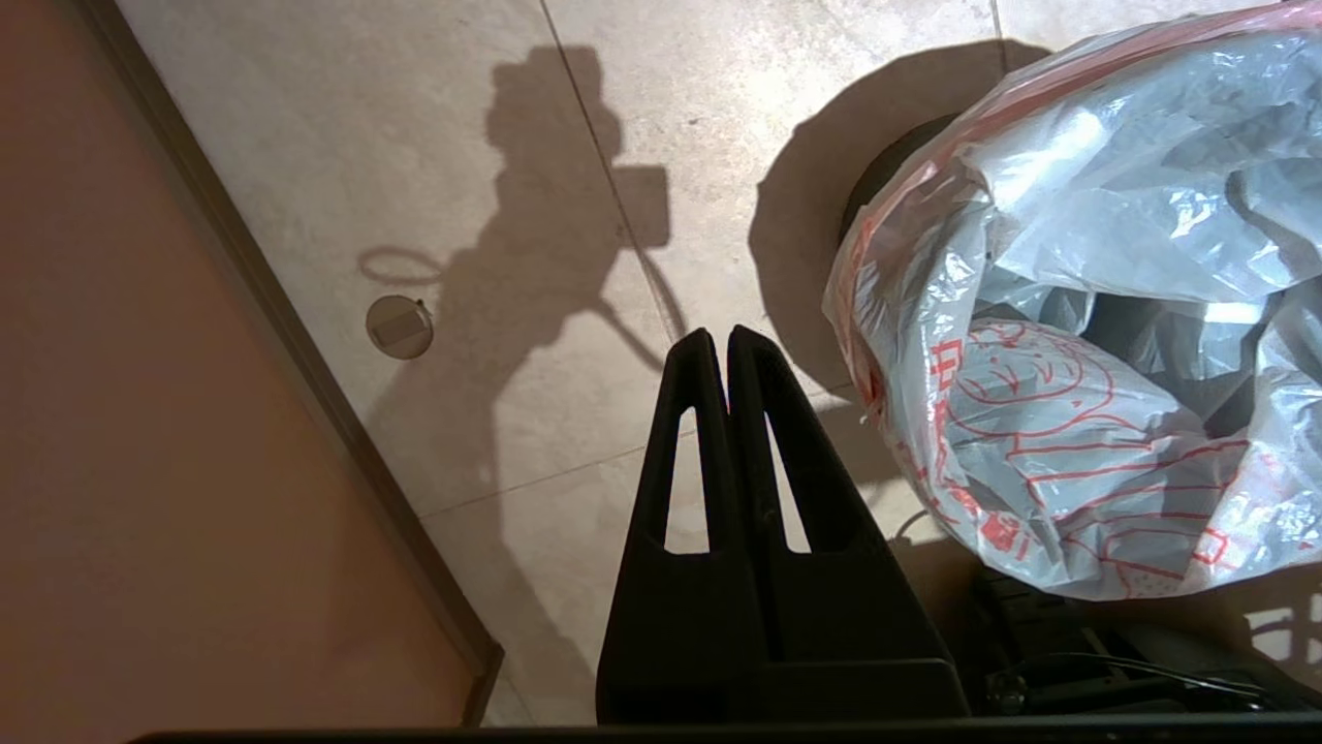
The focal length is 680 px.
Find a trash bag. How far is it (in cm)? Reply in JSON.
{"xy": [1086, 370], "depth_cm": 38.3}
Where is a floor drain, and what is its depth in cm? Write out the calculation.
Position in the image: (397, 313)
Endpoints: (367, 327), (432, 327)
Span in the image = 432 - 367 = 65 px
True span: about 6.0 cm
Depth = focal length * true span / span in the image = 680 * 6.0 / 65 = 62.8 cm
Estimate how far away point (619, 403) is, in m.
0.619
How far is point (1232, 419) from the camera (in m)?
0.352
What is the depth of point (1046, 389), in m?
0.379
